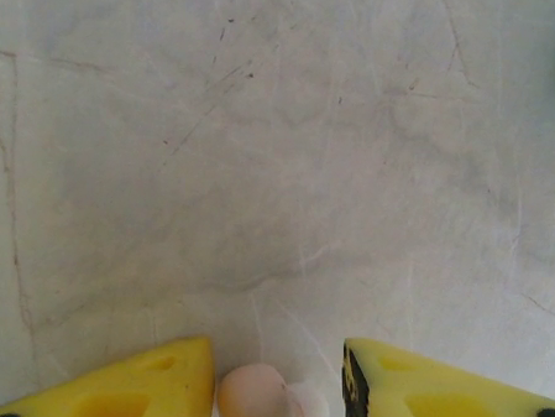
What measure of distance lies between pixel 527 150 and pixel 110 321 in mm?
97

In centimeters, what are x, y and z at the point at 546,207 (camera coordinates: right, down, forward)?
(6.9, 0.0, 12.6)

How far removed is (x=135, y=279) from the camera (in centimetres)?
8.1

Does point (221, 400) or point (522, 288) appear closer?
point (221, 400)

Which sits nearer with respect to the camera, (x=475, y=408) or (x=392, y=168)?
(x=475, y=408)

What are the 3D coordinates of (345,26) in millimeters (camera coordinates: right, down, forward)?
(11, -30, 79)

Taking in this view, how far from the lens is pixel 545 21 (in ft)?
0.324

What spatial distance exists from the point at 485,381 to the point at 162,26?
6.9 cm

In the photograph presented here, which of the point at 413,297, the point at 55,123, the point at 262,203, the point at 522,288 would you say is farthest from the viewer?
the point at 522,288

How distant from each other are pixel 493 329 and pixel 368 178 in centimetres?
7.2

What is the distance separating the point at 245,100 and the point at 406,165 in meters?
0.038

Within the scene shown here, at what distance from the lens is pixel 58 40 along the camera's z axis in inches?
2.41

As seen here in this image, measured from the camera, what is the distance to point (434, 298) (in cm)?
12.0

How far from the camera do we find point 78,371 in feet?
0.274

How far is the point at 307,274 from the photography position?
98mm

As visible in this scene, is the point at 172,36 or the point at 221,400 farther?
the point at 221,400

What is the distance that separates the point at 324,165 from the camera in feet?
0.290

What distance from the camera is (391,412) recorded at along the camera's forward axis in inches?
2.58

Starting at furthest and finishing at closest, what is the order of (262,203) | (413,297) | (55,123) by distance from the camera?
1. (413,297)
2. (262,203)
3. (55,123)

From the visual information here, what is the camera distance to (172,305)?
0.086 meters

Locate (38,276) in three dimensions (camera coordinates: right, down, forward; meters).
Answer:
(-0.036, 0.010, 0.073)

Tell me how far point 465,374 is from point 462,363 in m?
0.069
